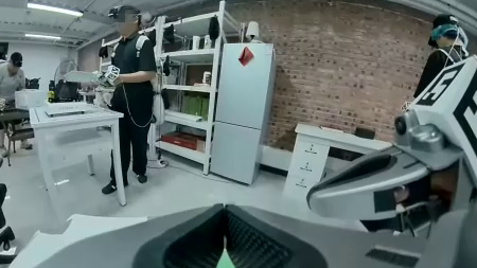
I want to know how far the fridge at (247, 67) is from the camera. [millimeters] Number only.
1494
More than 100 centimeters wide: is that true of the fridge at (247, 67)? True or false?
false
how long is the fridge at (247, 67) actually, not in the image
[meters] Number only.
1.440
